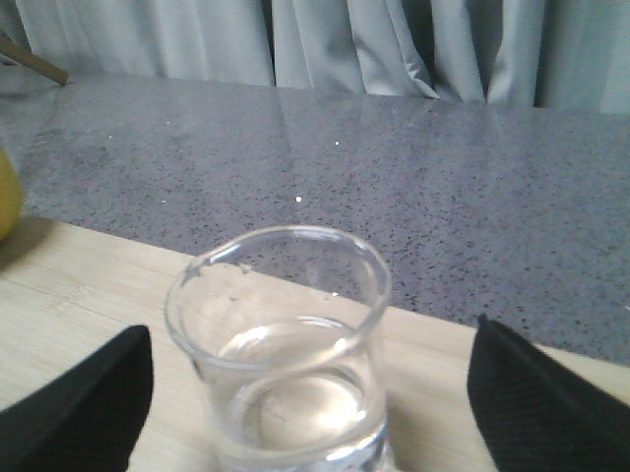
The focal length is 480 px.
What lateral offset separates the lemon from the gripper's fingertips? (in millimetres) Left by 155 mm.
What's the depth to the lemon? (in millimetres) 247 mm.
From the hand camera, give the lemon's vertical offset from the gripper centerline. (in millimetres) Up by 4 mm.
